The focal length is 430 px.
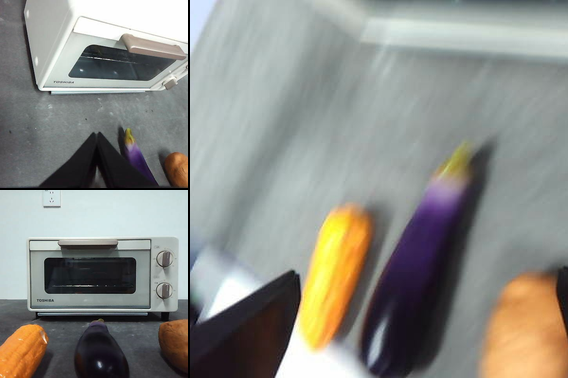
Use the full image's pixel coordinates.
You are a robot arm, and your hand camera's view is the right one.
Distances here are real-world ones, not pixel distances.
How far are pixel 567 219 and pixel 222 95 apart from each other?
559 millimetres

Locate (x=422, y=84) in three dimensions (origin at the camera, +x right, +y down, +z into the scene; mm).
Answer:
(44, -106, 425)

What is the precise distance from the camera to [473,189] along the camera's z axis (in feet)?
1.17

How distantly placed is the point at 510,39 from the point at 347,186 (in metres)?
0.22

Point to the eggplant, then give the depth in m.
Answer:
(401, 304), 0.324 m

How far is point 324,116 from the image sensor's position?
1.675ft

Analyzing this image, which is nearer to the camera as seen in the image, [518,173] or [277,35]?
[518,173]

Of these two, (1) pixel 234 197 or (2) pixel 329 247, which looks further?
(1) pixel 234 197

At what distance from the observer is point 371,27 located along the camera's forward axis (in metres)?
0.42

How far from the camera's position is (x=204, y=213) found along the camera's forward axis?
24.49 inches

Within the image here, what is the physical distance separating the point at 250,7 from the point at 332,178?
394 millimetres

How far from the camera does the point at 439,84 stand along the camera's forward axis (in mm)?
411

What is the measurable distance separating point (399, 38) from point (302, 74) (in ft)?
0.60

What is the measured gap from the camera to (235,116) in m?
0.64

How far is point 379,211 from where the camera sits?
41.7 cm

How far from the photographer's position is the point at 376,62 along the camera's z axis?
479 millimetres

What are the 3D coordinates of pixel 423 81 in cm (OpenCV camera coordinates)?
(4.5, -10.8, 42.5)

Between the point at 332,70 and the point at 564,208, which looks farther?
the point at 332,70
